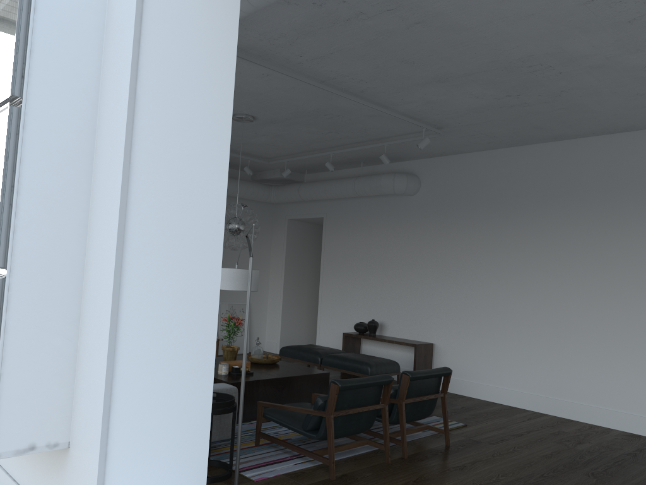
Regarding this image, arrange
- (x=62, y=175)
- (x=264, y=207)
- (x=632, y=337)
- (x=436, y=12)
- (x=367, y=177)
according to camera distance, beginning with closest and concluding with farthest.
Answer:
(x=62, y=175), (x=436, y=12), (x=632, y=337), (x=367, y=177), (x=264, y=207)

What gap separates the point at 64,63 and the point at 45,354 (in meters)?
1.36

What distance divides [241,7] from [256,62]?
1.66 meters

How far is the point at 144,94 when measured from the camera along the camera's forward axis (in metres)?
1.68

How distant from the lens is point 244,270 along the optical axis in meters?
5.13

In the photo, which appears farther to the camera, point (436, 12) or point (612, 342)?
point (612, 342)

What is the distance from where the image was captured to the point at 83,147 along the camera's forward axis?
270 centimetres

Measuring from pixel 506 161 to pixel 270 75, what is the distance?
3.55 m

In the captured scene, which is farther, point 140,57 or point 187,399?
point 187,399

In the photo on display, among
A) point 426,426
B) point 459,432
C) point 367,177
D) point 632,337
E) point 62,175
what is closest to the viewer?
point 62,175

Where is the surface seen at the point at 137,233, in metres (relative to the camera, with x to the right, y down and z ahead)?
(-0.55, -0.03, 1.66)

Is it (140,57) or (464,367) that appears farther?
(464,367)

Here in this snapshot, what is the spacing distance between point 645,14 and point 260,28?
2.57 metres

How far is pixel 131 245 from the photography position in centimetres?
165

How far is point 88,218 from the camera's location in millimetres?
2711

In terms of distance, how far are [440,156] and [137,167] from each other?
263 inches

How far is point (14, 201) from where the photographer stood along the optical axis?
2.49 metres

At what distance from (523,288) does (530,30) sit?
3.75 meters

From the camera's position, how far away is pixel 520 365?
680 centimetres

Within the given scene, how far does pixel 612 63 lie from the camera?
4346mm

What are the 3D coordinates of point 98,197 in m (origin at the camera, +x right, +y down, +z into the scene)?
(-1.07, -0.21, 2.66)

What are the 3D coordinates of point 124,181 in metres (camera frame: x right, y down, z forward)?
(-0.58, -0.18, 1.63)

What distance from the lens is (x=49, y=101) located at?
8.50 feet
